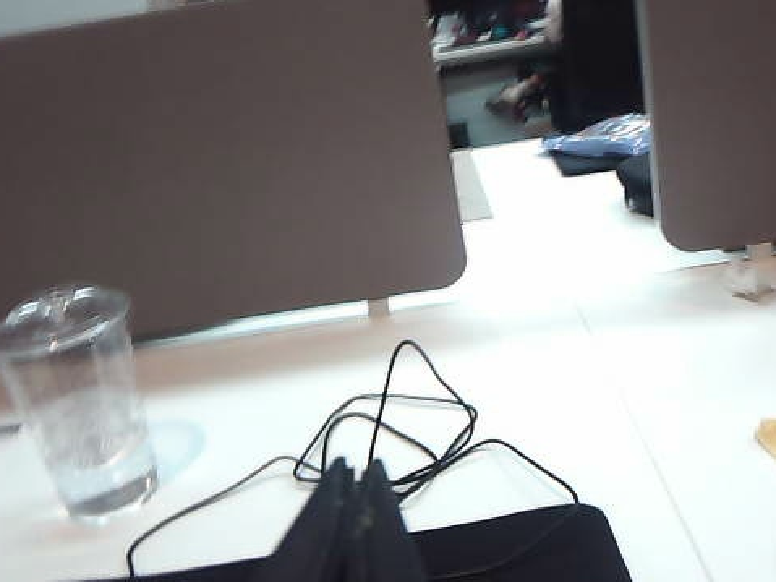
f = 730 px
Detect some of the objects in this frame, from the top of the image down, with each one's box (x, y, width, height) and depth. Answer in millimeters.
- blue plastic bag: [543, 113, 108, 44], 1201 mm
- black cable: [126, 340, 454, 240], 541 mm

